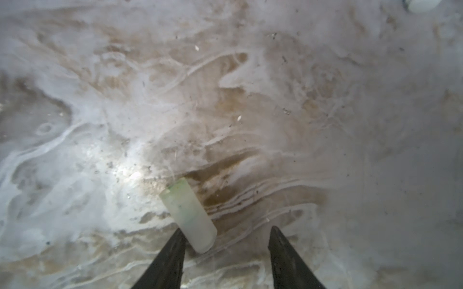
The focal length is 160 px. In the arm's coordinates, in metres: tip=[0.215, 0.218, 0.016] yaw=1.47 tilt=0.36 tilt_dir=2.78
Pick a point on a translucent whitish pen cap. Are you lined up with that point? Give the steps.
Translucent whitish pen cap: at (188, 214)
Spot straight below the gripper: (228, 230)
Gap right in the image ≈ -0.023 m
Gap up in the image ≈ 0.013 m
Image right, in the arm's axes = (cos(yaw), sin(yaw)) = (cos(1.47), sin(1.47)) = (0.101, 0.995)
Image up, in the arm's axes = (-sin(yaw), cos(yaw)) = (-0.995, 0.101)
Move = gap right * image right + gap up * image up = -0.023 * (0.101, 0.995) + 0.013 * (-0.995, 0.101) = (-0.015, -0.022) m
Goal = tip + move = (0.215, 0.218) + (-0.015, -0.022) = (0.200, 0.196) m
Length of the move = sqrt((-0.015)^2 + (-0.022)^2) = 0.027 m
Lined up (within 0.02 m)? 0.027 >= 0.02, so no
